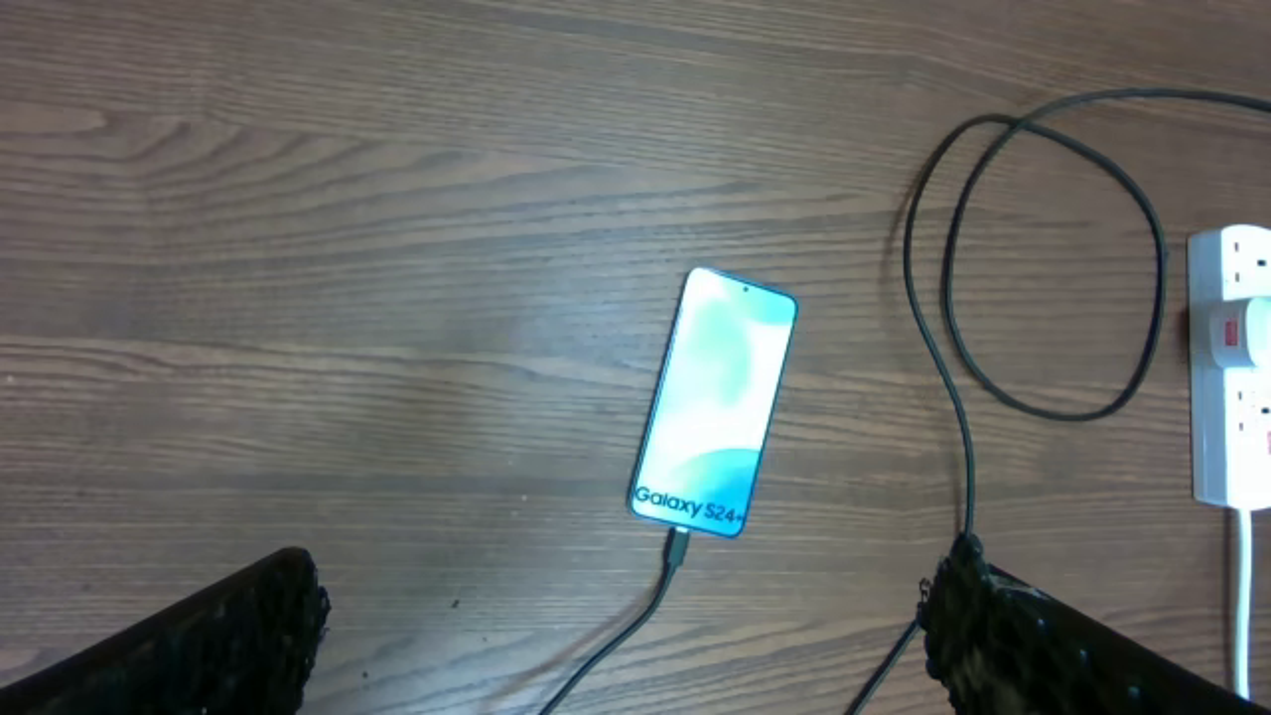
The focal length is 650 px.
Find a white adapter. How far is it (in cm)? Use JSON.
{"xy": [1228, 251], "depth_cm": 46.6}
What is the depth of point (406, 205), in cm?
37.6
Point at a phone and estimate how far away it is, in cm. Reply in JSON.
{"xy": [735, 320], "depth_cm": 40.5}
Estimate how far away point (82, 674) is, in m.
0.06
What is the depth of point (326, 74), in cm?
36.9
